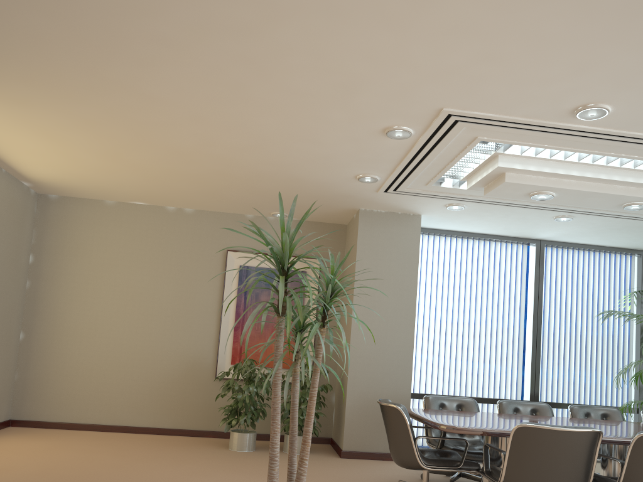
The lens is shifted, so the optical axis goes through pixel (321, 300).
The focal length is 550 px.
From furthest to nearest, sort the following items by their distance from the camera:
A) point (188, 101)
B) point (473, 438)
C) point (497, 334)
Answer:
point (497, 334) > point (473, 438) > point (188, 101)

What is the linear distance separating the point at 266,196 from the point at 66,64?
312 centimetres

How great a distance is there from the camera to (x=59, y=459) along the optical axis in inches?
213

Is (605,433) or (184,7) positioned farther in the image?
(605,433)

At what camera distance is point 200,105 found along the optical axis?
4219mm

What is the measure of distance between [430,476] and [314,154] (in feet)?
11.7

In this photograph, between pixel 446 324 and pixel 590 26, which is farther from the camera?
pixel 446 324

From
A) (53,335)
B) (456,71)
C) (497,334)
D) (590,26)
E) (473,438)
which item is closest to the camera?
(590,26)

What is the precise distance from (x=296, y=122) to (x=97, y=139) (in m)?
2.01

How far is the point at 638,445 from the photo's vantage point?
3.94 meters

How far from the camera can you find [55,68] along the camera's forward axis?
12.5 ft

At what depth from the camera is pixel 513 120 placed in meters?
4.05

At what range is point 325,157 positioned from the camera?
5164mm

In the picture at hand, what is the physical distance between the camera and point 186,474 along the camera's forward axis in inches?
206

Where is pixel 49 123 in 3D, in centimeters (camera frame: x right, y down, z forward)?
(-238, -154, 483)

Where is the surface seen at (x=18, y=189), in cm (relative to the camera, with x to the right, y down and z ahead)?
(-369, -135, 675)

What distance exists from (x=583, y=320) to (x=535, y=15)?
19.6 ft

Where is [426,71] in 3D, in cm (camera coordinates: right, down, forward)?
(66, -144, 347)

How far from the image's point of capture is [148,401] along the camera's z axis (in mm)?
7275

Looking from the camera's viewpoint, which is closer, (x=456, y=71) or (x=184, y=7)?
(x=184, y=7)

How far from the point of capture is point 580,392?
307 inches

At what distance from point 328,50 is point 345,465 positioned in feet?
14.4

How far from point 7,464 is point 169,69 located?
3821 millimetres
